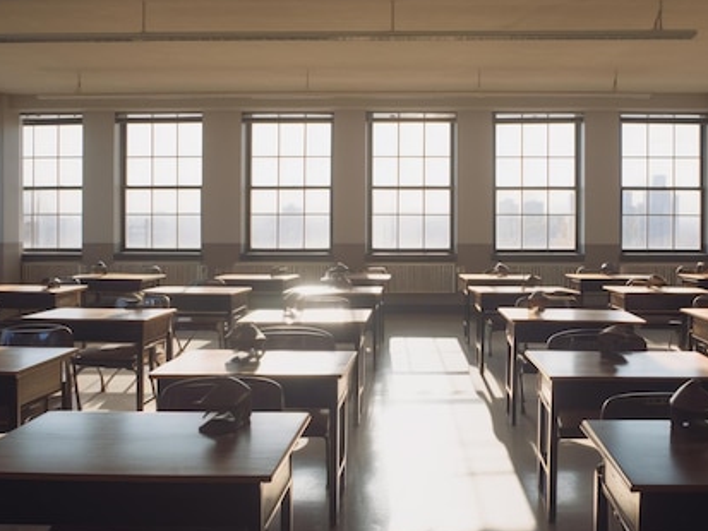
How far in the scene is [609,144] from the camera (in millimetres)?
11485

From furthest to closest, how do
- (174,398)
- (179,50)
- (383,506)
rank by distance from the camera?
(179,50) > (383,506) > (174,398)

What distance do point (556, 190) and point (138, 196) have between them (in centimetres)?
666

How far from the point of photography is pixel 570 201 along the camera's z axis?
11.8 m

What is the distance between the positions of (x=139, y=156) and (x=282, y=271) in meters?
3.55

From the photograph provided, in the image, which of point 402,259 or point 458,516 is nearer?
point 458,516

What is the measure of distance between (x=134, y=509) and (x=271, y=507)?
0.37m

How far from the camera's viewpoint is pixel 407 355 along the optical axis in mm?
7889

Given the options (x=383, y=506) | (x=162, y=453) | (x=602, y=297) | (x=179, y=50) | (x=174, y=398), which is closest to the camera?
(x=162, y=453)

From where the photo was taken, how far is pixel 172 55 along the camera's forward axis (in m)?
9.32

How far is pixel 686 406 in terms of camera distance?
217cm

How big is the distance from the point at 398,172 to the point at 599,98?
3.30 meters

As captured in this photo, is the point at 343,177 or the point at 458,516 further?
the point at 343,177

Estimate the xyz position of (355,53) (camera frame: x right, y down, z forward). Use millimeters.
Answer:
(26, -2503, 9020)

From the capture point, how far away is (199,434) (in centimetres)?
234

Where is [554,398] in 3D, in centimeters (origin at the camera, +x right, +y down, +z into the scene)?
(89, 59, 331)

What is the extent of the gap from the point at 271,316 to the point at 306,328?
73cm

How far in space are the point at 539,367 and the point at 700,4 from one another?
5.04 metres

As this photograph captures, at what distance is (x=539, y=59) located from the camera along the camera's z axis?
358 inches

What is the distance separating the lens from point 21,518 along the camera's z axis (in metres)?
2.11

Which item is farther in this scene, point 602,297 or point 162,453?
point 602,297

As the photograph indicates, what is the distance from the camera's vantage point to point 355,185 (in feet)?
38.9

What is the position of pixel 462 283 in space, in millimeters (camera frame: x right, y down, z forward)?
(1628, 271, 11356)
